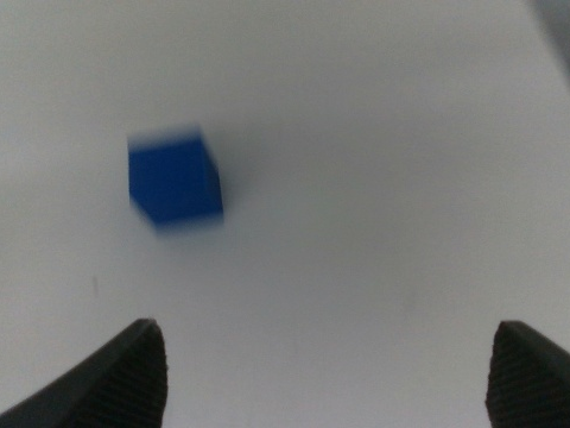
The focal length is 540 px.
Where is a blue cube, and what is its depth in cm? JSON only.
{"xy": [173, 177], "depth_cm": 34.7}
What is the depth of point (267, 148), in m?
0.404
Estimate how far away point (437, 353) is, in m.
0.331
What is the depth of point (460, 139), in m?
0.389
